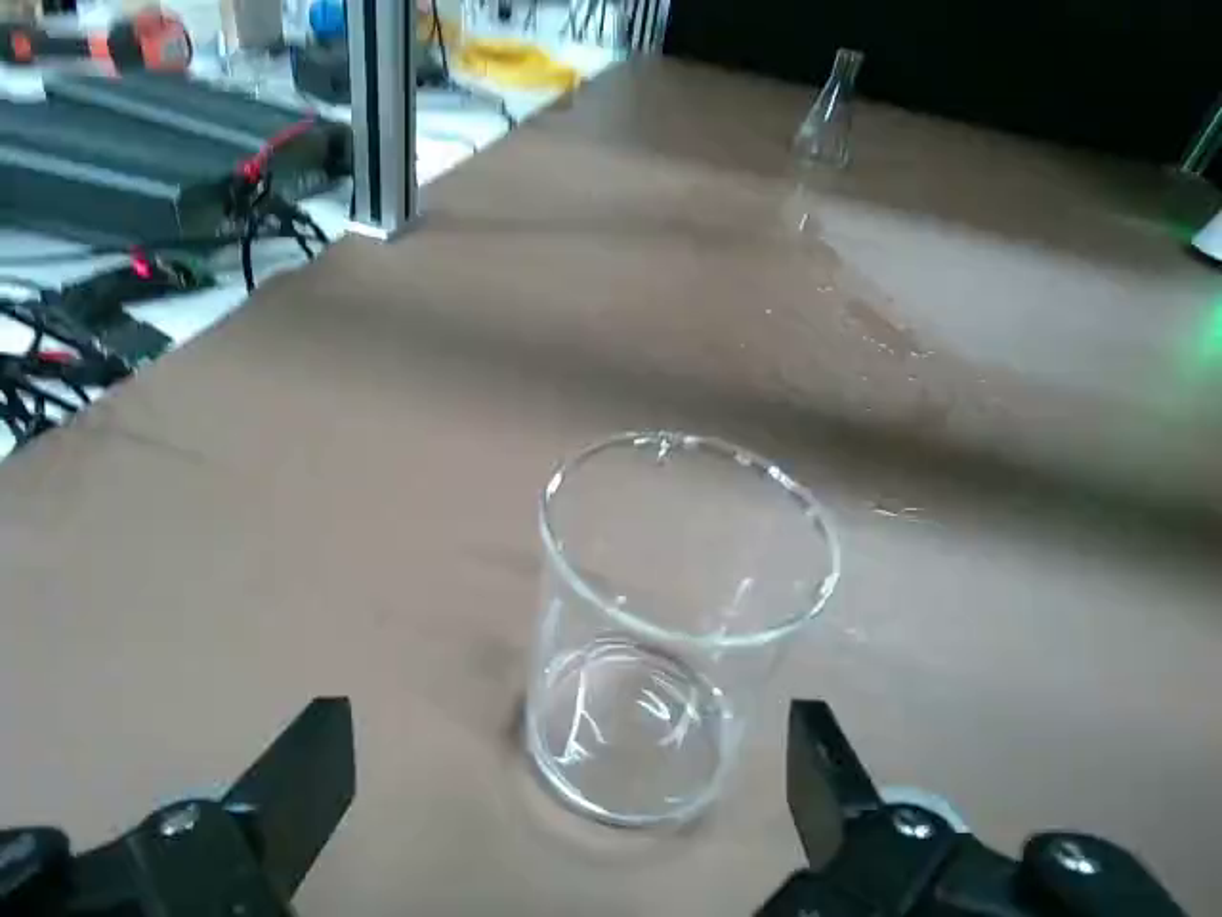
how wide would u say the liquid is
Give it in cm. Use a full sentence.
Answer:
Side to side, the width of the liquid is about 8.0 centimeters.
